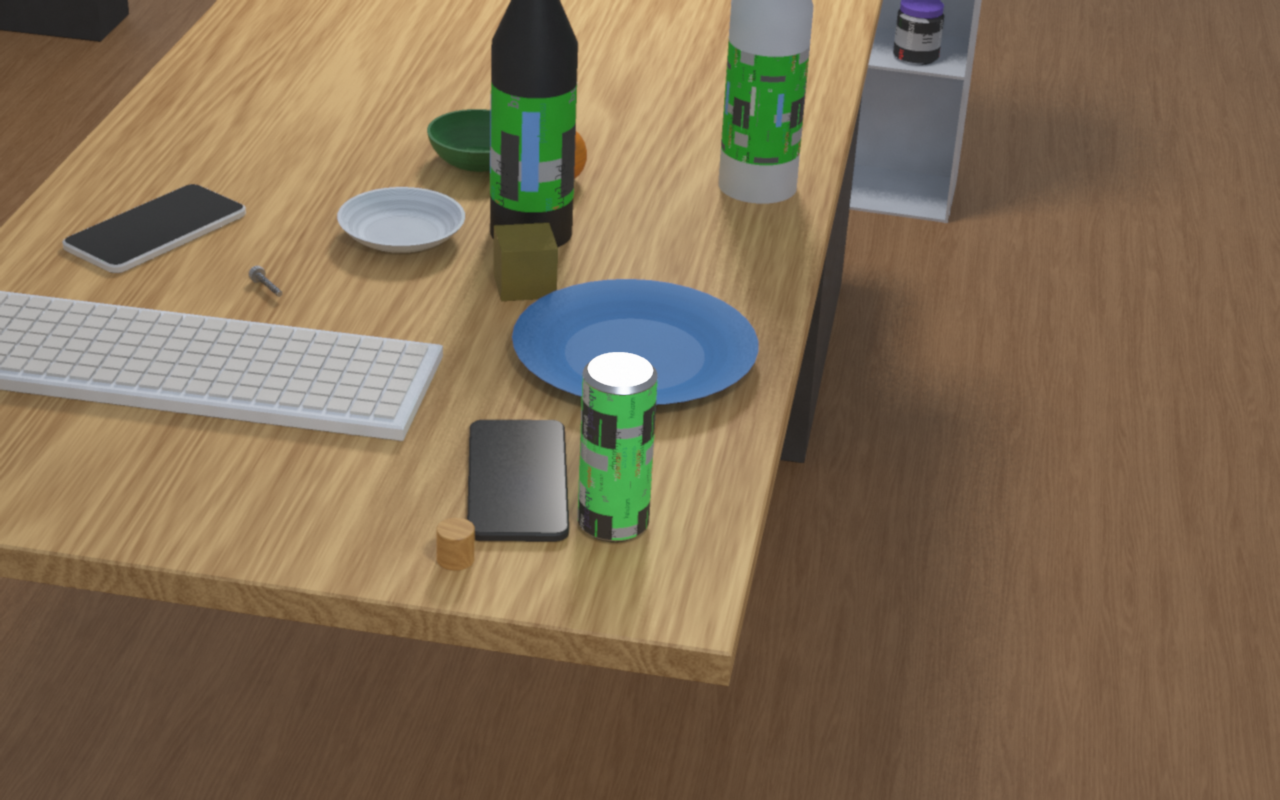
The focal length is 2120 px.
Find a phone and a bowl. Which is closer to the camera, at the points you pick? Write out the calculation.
Phone: at (518, 481), depth ≈ 159.3 cm
Bowl: at (401, 219), depth ≈ 195.1 cm
Comparison: 159.3 < 195.1
Answer: phone
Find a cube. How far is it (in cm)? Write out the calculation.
Location: (525, 261)
Edges: (523, 224), (527, 299)
Size in pixels = √((527 − 523)² + (299 − 224)²) = 75 px
Real size ≈ 6.6 cm
Depth = focal length × real size / size in pixels = 2120 × 6.6 / 75 = 186.6 cm
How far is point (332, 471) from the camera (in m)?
1.608
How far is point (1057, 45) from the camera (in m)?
4.339
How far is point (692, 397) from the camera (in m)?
1.685
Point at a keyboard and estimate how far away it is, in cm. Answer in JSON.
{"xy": [213, 366], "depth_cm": 169.5}
